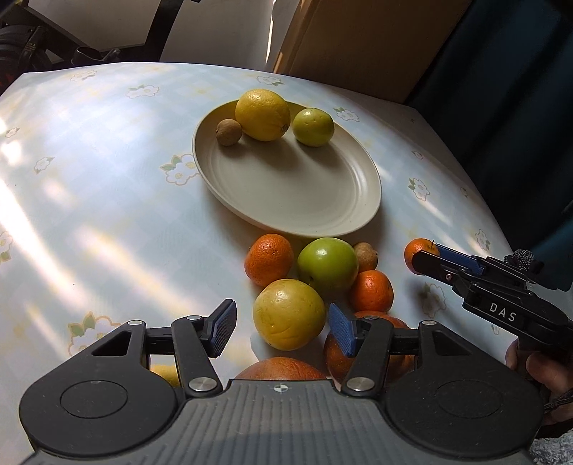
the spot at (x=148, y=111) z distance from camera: 260 mm
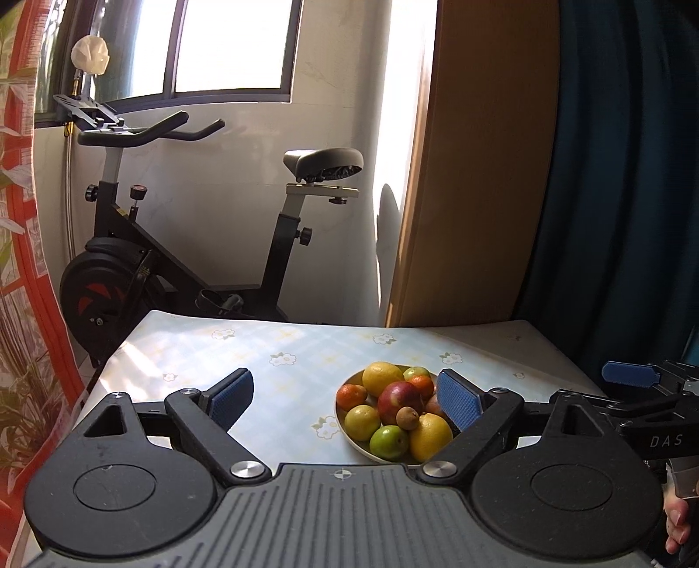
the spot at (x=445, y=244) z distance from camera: 633 mm
